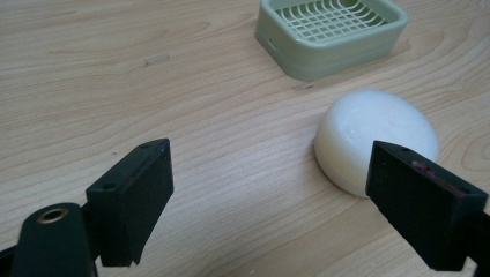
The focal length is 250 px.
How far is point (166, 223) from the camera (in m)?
0.140
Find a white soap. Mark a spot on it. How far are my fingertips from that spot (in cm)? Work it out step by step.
Where the fingertips would meet: at (266, 155), depth ≈ 11.4 cm
White soap: at (370, 117), depth ≈ 14.5 cm
Forward = object depth − fingertip depth = 14.5 − 11.4 = 3.1 cm
Right of the fingertips ≈ 6.3 cm
Down from the fingertips ≈ -2.0 cm
Total distance = √(forward² + right² + down²) = √(3.1² + 6.3² + (-2.0)²) = 7.3 cm
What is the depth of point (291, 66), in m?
0.207
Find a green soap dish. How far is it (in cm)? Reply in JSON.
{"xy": [353, 43], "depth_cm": 20.4}
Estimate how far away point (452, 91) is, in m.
0.219
